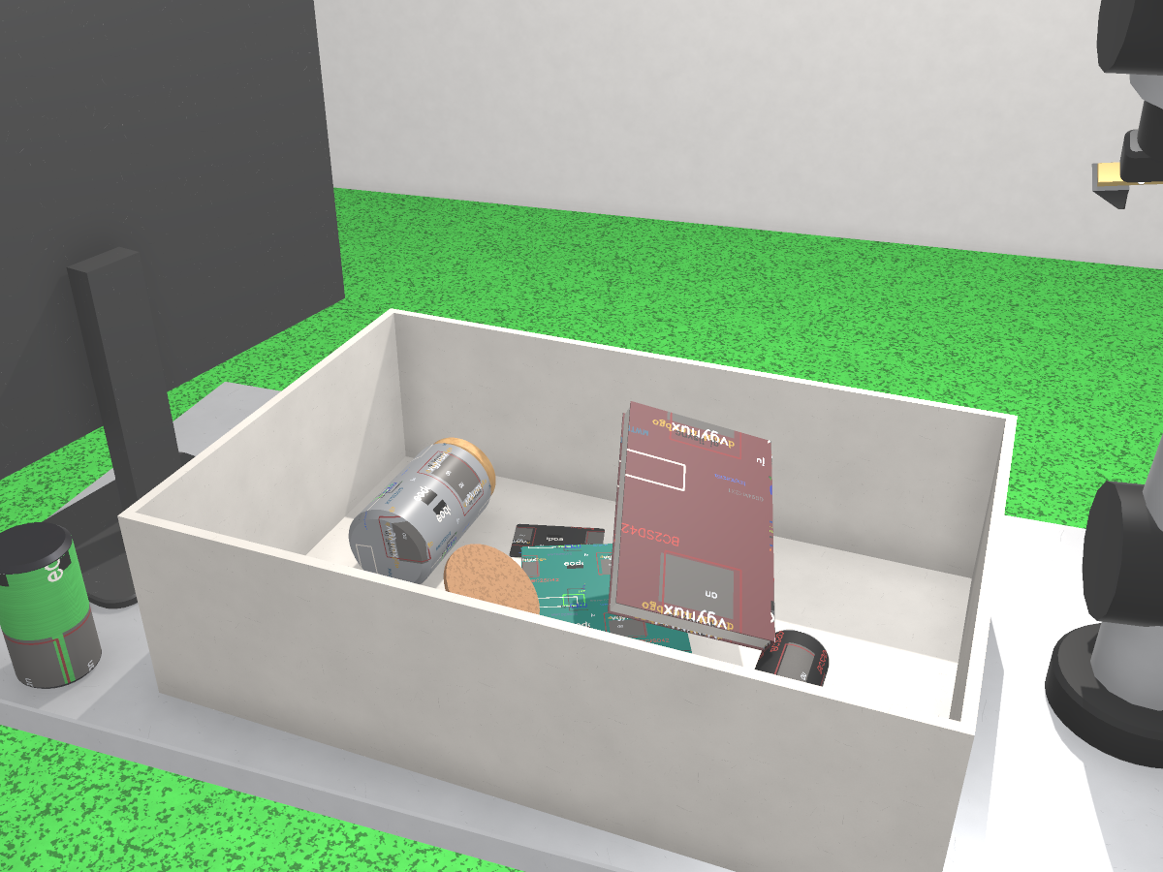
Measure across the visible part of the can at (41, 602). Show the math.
Real span ≈ 13.3 cm
Opposite edges: (21, 524), (63, 685)
Apparent span = √((63 − 21)² + (685 − 524)²) = 166 px
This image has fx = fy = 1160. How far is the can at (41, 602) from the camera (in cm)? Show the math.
Distance = focal length × real span ÷ apparent span = 1160 × 13.3 ÷ 166 = 92.9 cm
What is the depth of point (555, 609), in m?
0.963
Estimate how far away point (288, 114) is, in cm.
114.6
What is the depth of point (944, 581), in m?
1.054
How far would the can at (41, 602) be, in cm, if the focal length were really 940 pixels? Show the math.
Distance = focal length × real span ÷ apparent span = 940 × 13.3 ÷ 166 = 75.3 cm
